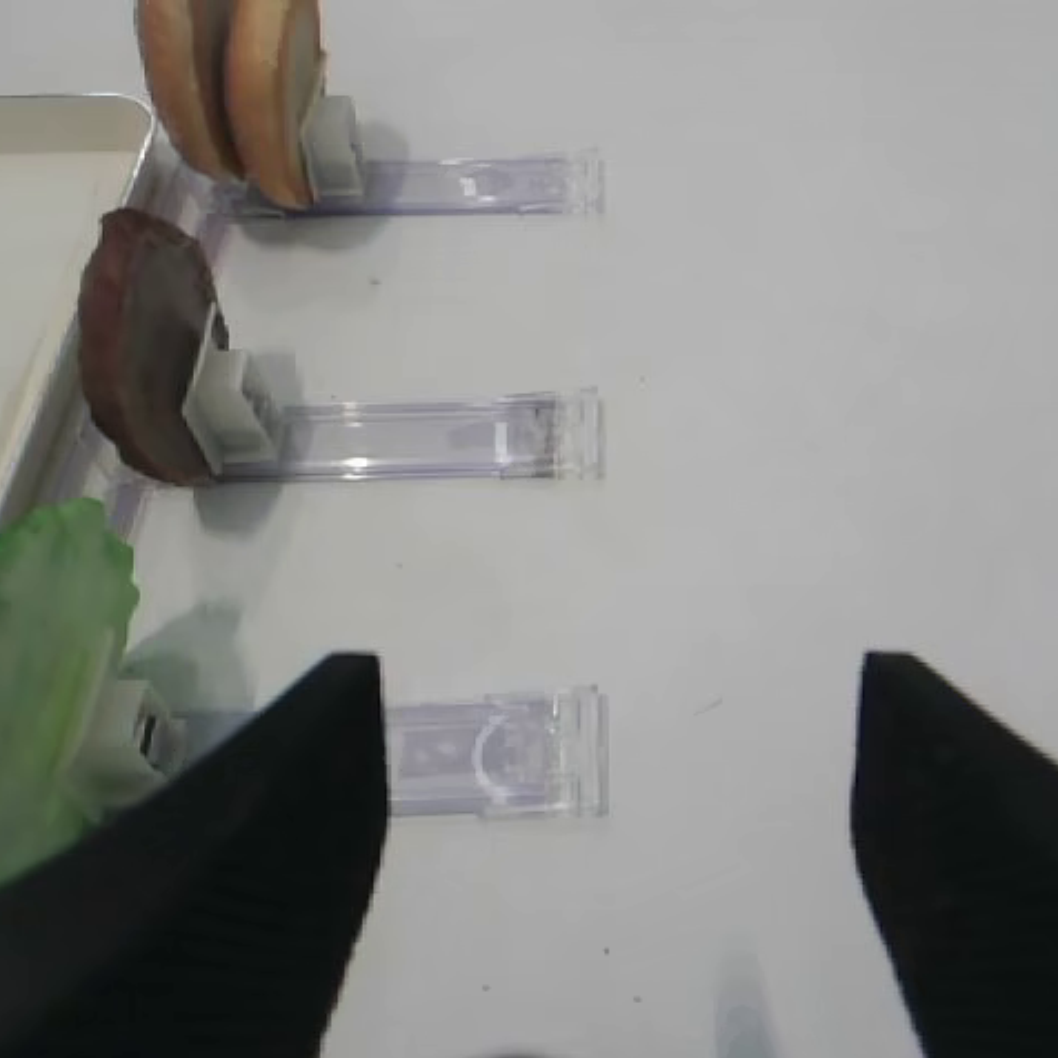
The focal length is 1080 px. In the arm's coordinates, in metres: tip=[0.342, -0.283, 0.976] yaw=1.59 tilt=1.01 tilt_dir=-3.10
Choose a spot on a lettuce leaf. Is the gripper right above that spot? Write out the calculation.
Lettuce leaf: pixel (30, 679)
Going straight down, the gripper lands at: (639, 1053)
Error right in the image ≈ -0.149 m
Error up in the image ≈ 0.071 m
Image right, in the arm's axes = (cos(yaw), sin(yaw)) = (cos(1.59), sin(1.59)) = (-0.019, 1.000)
Image up, in the arm's axes = (-sin(yaw), cos(yaw)) = (-1.000, -0.019)
Move = error right × image right + error up × image up = -0.149 × (-0.019, 1.000) + 0.071 × (-1.000, -0.019) = (-0.068, -0.150) m
Goal = tip + move = (0.342, -0.283) + (-0.068, -0.150) = (0.274, -0.433) m
Length of the move = √((-0.068)² + (-0.150)²) = 0.165 m
Lined up (within 0.02 m)? 0.165 ≥ 0.02, so no
